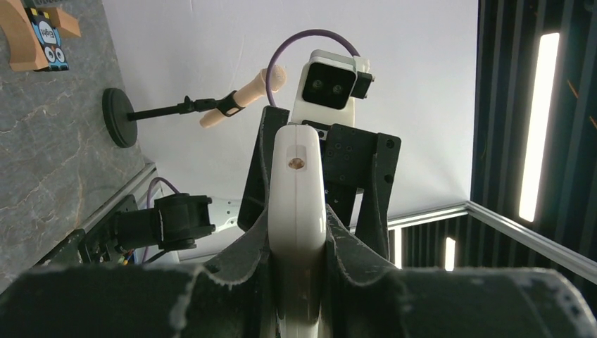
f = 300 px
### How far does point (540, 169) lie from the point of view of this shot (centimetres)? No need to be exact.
Approximately 201 centimetres

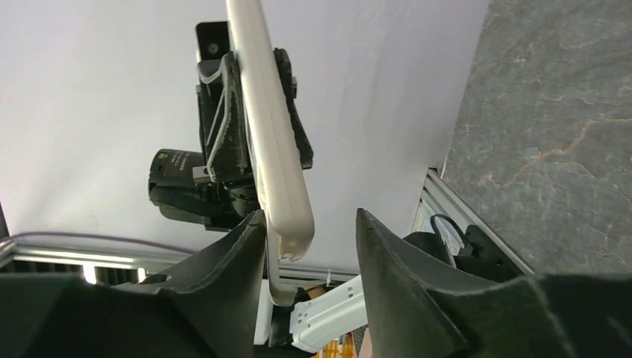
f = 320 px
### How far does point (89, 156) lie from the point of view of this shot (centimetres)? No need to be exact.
Approximately 66 centimetres

